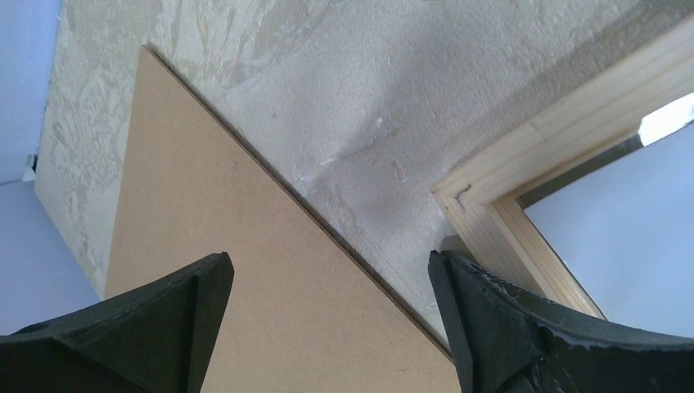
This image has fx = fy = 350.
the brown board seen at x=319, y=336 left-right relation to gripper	left
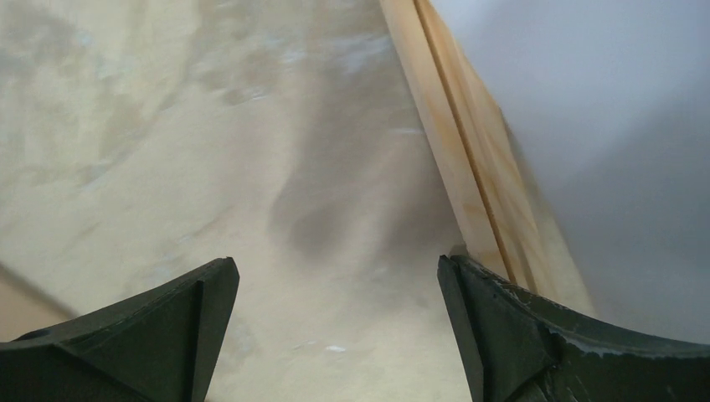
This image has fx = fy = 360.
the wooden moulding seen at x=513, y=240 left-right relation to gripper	right
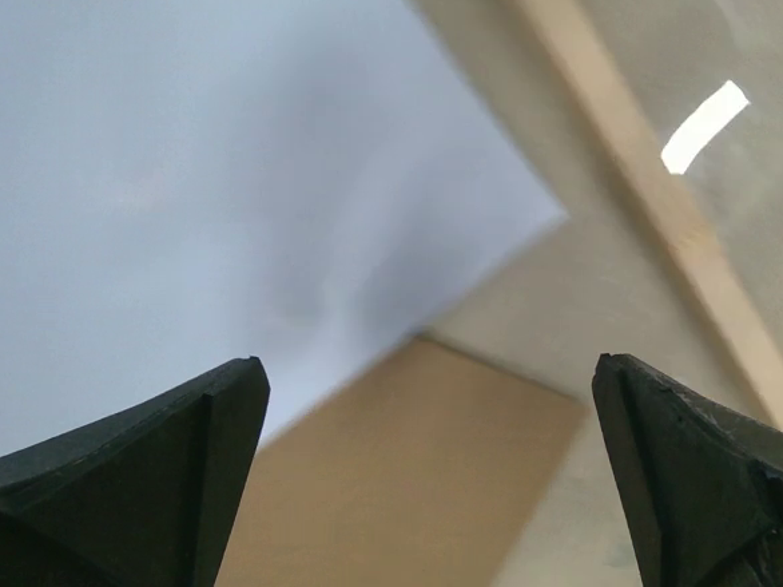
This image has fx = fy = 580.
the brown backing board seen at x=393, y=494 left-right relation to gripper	left
